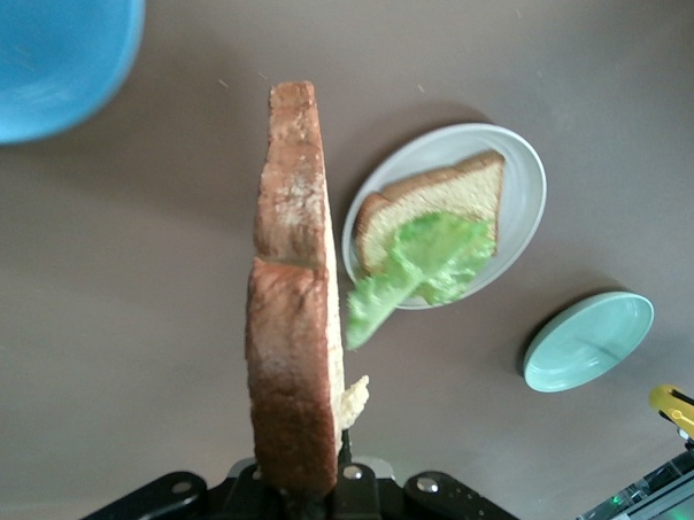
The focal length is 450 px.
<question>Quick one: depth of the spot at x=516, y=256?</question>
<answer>18.1 in</answer>
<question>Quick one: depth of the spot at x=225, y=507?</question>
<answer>3.8 in</answer>
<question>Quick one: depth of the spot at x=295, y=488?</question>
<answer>3.9 in</answer>
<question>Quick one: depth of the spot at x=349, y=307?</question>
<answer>18.5 in</answer>
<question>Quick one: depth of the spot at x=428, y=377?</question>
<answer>23.9 in</answer>
